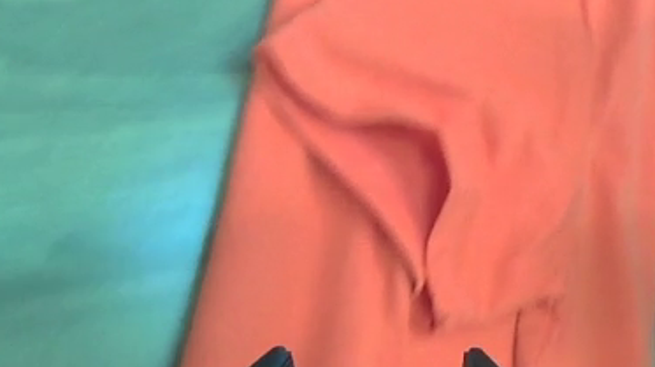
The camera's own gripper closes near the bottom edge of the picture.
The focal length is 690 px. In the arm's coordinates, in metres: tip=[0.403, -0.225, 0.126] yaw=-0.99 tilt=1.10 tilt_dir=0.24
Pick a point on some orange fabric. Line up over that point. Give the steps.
Orange fabric: pixel (446, 183)
Where the gripper would land: (221, 355)
Gap right in the image ≈ 0.094 m
Gap up in the image ≈ 0.071 m
Image right, in the arm's axes = (cos(yaw), sin(yaw)) = (cos(-0.99), sin(-0.99)) = (0.549, -0.836)
Image up, in the arm's axes = (-sin(yaw), cos(yaw)) = (0.836, 0.549)
Move = gap right · image right + gap up · image up = 0.094 · (0.549, -0.836) + 0.071 · (0.836, 0.549) = (0.111, -0.040) m
New position = tip + move = (0.403, -0.225) + (0.111, -0.040) = (0.514, -0.265) m
Length of the move = √(0.111² + (-0.040)²) = 0.118 m
Lined up before moving (within 0.02 m)? 0.118 ≥ 0.02, so no
